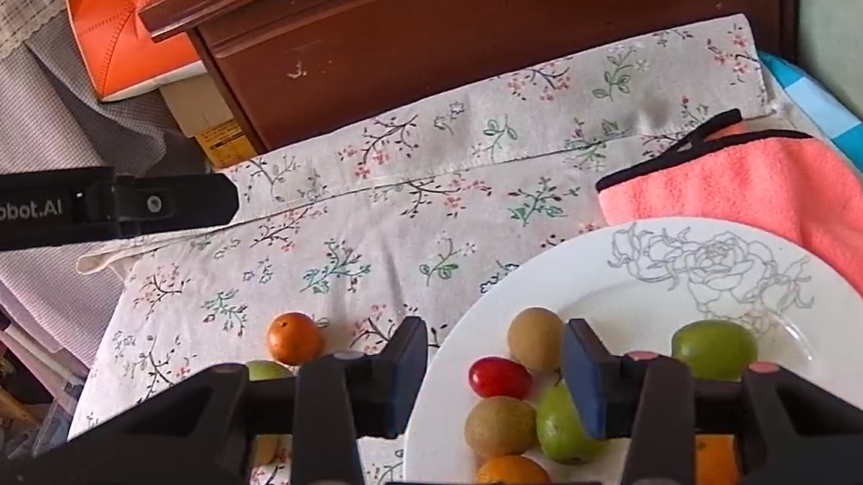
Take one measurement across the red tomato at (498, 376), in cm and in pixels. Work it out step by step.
Physical size ≈ 2.7 cm
Opposite edges: (468, 375), (532, 379)
Size in pixels = √((532 - 468)² + (379 - 375)²) = 64 px
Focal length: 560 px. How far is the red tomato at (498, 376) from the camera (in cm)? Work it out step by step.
Depth = focal length · physical size / size in pixels = 560 · 2.7 / 64 = 23.6 cm
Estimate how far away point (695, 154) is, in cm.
27.8
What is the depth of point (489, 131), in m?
0.38
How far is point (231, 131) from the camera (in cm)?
58.2
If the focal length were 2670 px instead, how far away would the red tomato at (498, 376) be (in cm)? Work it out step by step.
Depth = focal length · physical size / size in pixels = 2670 · 2.7 / 64 = 112.6 cm
